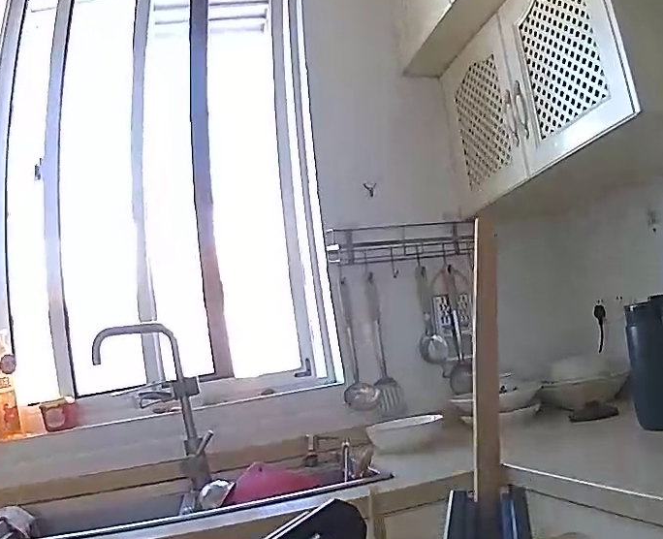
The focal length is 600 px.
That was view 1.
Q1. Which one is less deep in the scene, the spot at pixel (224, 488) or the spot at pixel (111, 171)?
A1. spot at pixel (224, 488)

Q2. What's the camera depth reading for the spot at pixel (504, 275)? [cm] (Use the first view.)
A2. 160

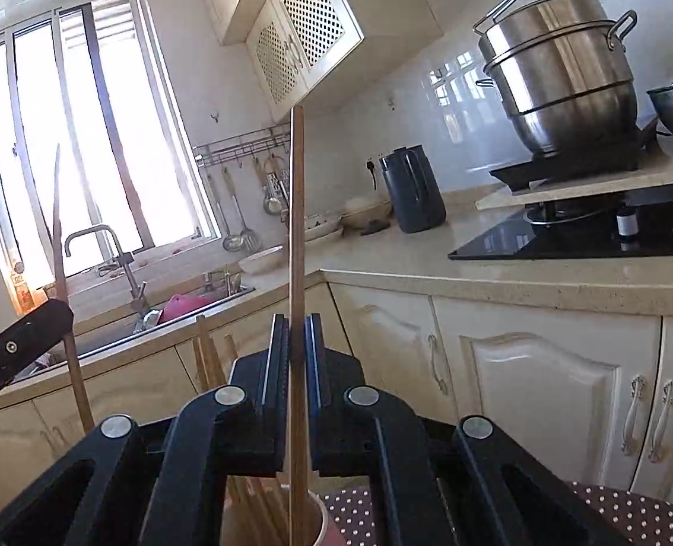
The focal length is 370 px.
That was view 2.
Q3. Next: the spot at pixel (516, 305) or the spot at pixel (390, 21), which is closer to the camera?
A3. spot at pixel (516, 305)

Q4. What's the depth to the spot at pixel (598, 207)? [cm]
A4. 49

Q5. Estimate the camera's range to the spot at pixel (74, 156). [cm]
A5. 120

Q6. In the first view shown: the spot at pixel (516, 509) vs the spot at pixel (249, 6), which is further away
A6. spot at pixel (249, 6)

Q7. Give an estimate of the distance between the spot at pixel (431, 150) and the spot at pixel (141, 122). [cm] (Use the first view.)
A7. 84

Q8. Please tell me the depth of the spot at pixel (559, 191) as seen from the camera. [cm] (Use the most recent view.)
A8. 46

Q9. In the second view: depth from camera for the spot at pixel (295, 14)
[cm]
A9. 101

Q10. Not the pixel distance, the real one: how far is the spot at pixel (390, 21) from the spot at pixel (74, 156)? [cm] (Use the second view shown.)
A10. 135

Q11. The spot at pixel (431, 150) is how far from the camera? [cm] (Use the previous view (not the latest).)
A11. 165

